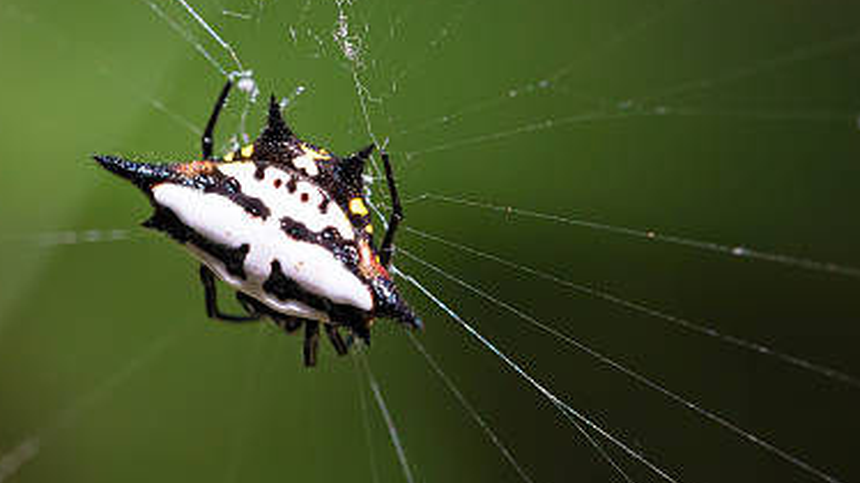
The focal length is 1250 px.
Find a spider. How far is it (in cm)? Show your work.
Pixel: (279, 231)
Edges: (95, 157), (421, 325)
Size in the image = √((421 − 95)² + (325 − 157)²) = 367 px
Actual size ≈ 1.2 cm
Depth = focal length × actual size / size in the image = 1250 × 1.2 / 367 = 4.1 cm
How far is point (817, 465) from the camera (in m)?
0.047
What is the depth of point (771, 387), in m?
0.047
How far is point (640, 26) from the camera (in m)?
0.046
